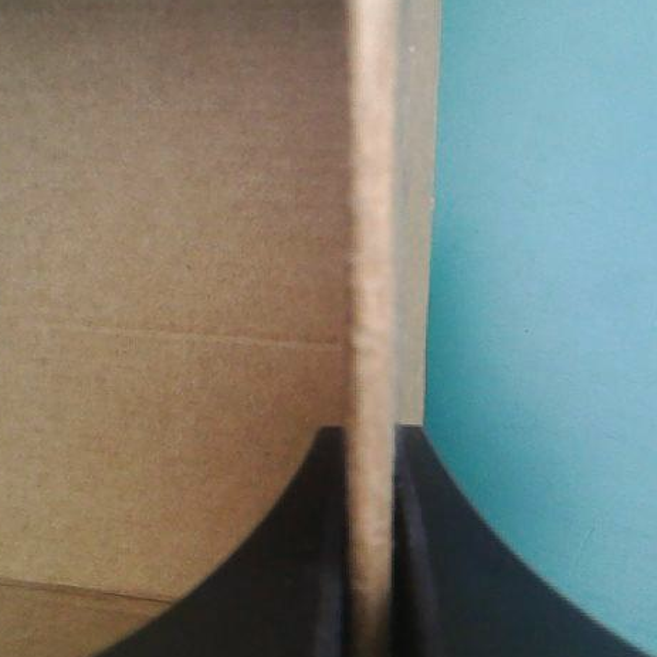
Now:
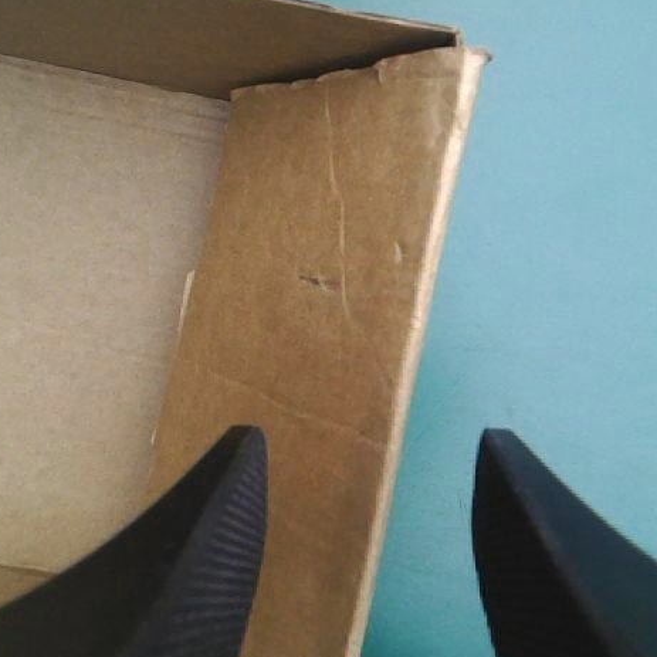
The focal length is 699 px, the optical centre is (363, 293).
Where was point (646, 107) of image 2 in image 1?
out of view
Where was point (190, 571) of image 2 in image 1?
on the gripper
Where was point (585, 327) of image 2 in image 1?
[629, 407]
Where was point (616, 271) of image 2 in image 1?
out of view
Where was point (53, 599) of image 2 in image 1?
on the gripper
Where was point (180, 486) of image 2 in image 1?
on the gripper
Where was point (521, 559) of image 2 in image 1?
on the gripper
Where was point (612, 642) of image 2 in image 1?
on the gripper
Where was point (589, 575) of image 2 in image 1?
on the gripper
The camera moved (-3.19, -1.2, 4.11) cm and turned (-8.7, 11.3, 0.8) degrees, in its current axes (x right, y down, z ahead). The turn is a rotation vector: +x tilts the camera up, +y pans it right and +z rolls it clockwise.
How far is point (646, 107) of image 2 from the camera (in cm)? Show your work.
Match in image 1: out of view, so can't triangulate
Estimated depth ≈ 25.1 cm
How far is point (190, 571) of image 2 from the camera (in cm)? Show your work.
Match in image 1: it moves with the camera, so can't triangulate
Estimated depth ≈ 7.6 cm
